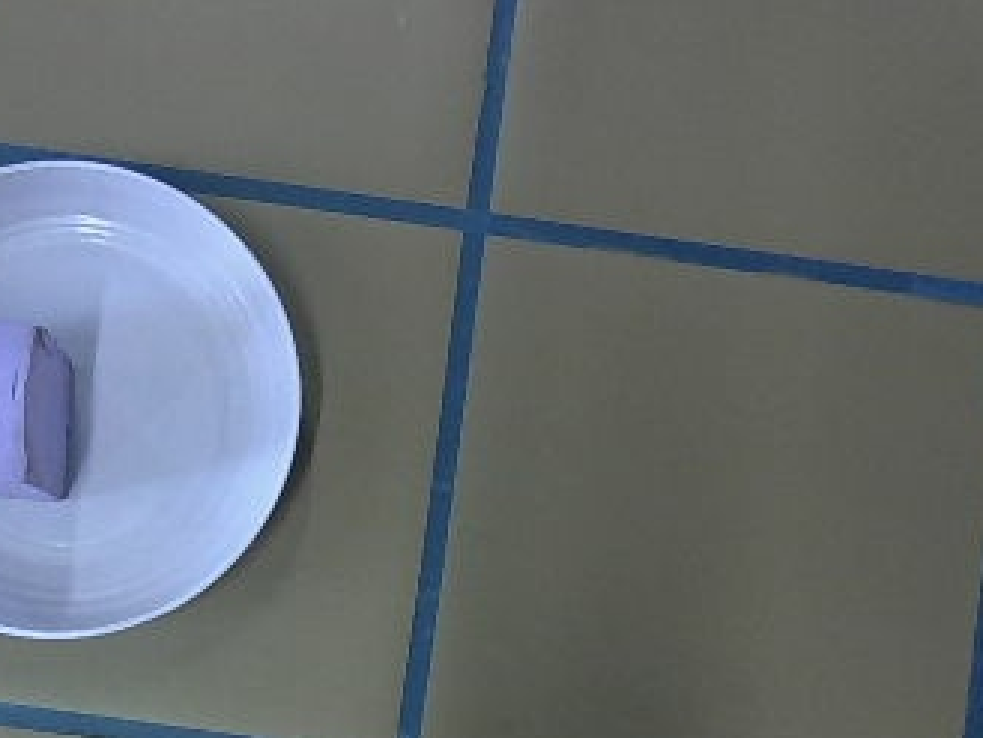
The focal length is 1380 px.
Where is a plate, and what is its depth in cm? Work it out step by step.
Position in the image: (141, 282)
Opposite edges: (58, 162), (58, 637)
Apparent size = 637 - 162 = 475 px
True size ≈ 19.9 cm
Depth = focal length × true size / apparent size = 1380 × 19.9 / 475 = 57.8 cm
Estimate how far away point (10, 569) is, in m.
0.584
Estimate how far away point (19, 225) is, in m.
0.591
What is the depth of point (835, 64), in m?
0.612
